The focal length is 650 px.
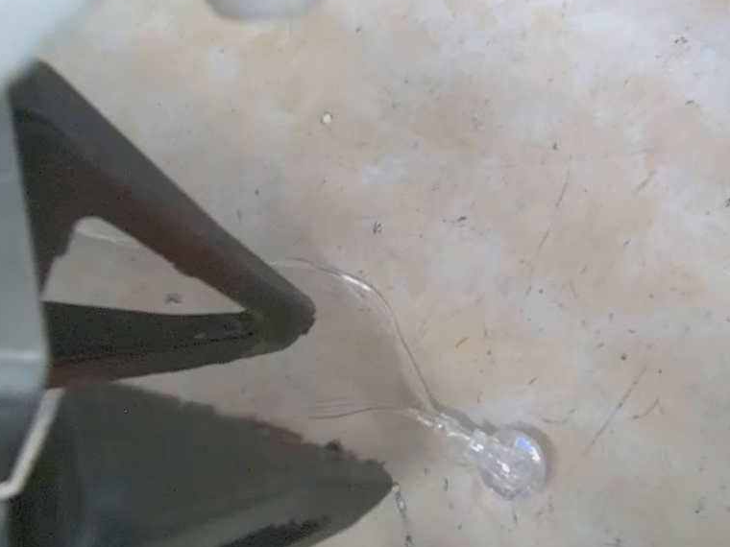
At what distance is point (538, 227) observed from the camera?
7.61 inches

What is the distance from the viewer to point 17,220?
0.075 m

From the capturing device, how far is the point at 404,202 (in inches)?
7.96

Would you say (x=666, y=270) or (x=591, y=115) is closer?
(x=666, y=270)

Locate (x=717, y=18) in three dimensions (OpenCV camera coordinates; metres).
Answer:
(0.119, -0.079, 0.225)

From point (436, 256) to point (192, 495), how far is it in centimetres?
12.8

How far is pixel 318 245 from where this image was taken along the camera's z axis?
0.649 ft

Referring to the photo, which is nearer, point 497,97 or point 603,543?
point 603,543

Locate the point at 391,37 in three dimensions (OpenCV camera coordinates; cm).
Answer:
(1.0, -7.6, 23.5)

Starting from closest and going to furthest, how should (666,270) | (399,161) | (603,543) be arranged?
(603,543)
(666,270)
(399,161)

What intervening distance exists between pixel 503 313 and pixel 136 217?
105mm

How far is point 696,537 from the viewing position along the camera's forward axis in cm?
14.9

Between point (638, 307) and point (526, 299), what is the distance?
0.030m

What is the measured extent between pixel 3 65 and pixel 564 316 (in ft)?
0.507

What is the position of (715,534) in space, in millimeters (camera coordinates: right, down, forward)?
(84, 58, 149)

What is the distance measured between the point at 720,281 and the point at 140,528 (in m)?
0.168

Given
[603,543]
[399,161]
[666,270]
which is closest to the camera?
[603,543]

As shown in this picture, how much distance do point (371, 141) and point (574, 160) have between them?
64 mm

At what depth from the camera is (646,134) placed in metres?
0.206

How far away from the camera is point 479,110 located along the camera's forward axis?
21.6 centimetres

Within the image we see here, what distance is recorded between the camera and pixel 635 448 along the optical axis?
160 millimetres

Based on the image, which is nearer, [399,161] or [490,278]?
[490,278]

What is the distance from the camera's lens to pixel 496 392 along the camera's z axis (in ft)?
0.561
